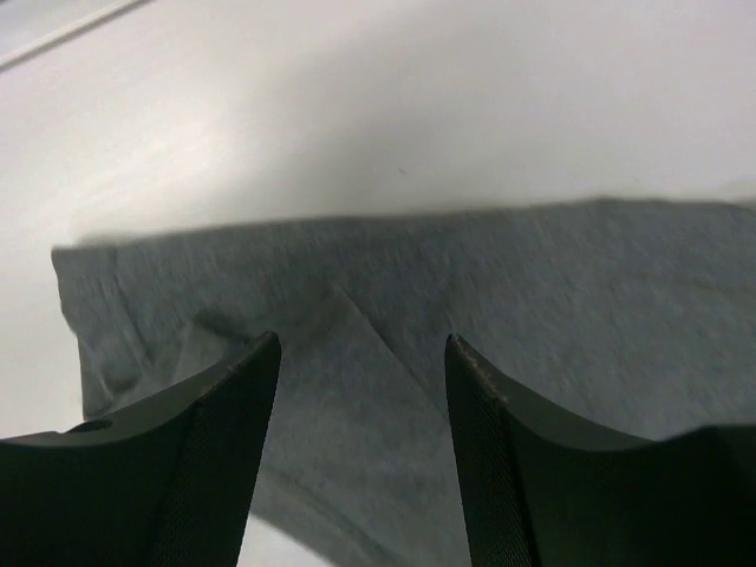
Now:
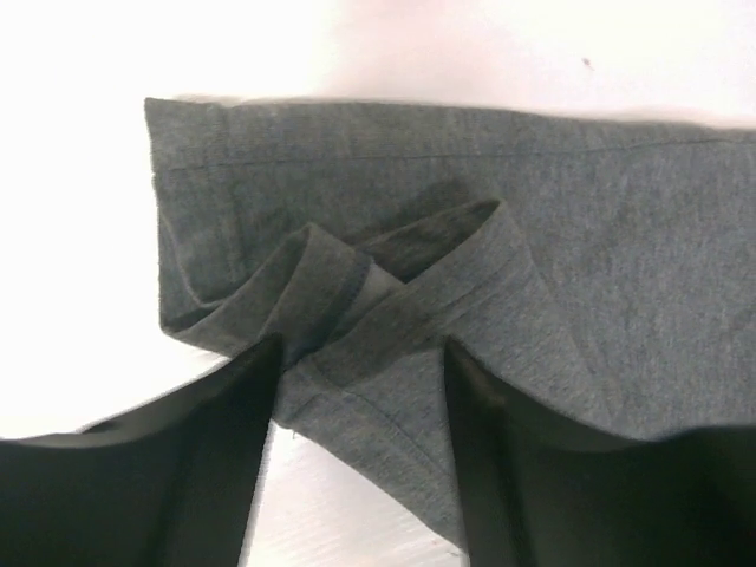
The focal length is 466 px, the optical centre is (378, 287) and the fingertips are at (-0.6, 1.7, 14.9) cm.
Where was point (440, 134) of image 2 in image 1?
[288, 241]
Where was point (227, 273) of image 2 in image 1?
[136, 368]
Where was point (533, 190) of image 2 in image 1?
[375, 273]
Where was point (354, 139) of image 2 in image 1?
[219, 255]
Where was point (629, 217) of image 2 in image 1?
[457, 285]
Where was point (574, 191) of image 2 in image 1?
[410, 270]
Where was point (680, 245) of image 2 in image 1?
[500, 301]
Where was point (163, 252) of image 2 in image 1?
[82, 359]
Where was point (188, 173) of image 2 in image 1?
[87, 299]
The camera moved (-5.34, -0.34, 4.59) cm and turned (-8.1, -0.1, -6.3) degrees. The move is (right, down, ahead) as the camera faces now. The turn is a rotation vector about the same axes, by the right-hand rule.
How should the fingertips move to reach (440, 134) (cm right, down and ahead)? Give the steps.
Match in image 1: (288, 241)
Lens distortion: small
Without the rotation = (288, 241) rotated by (8.1, 0.1, 6.3) degrees = (296, 163)
Shift in x = 296 - 440 = -144 px
Pixels from centre = 296 - 378 = -82 px
Depth = (focal length × move right - pixels from centre × move ahead) / shift = (466 × (-5.34) - (-82) × 4.59) / (-144) = (-2488.44 - (-376.38)) / (-144) = -2112.06 / (-144) = 14.7 cm
Right of the camera = (x - centre x) × depth / focal length = (440 - 378) × 14.7 / 466 = 2.0 cm
Down from the camera = (y - centre y) × depth / focal length = (134 - 287) × 14.7 / 466 = -4.8 cm
Offset = (right, down, depth) - fingertips = (2.0, -4.8, 14.7) - (-0.6, 1.7, 14.9) = (2.6, -6.5, -0.2) cm
Would closing now pinch that exact spot? no
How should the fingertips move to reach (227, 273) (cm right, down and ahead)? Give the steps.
Match in image 1: (136, 368)
Lens distortion: small
Without the rotation = (136, 368) rotated by (8.1, 0.1, 6.3) degrees = (136, 275)
Shift in x = 136 - 227 = -91 px
Pixels from centre = 136 - 378 = -242 px
Depth = (focal length × move right - pixels from centre × move ahead) / shift = (466 × (-5.34) - (-242) × 4.59) / (-91) = (-2488.44 - (-1110.78)) / (-91) = -1377.66 / (-91) = 15.1 cm
Right of the camera = (x - centre x) × depth / focal length = (227 - 378) × 15.1 / 466 = -4.9 cm
Down from the camera = (y - centre y) × depth / focal length = (273 - 287) × 15.1 / 466 = -0.5 cm
Offset = (right, down, depth) - fingertips = (-4.9, -0.5, 15.1) - (-0.6, 1.7, 14.9) = (-4.3, -2.2, 0.2) cm
Would closing now pinch that exact spot? no
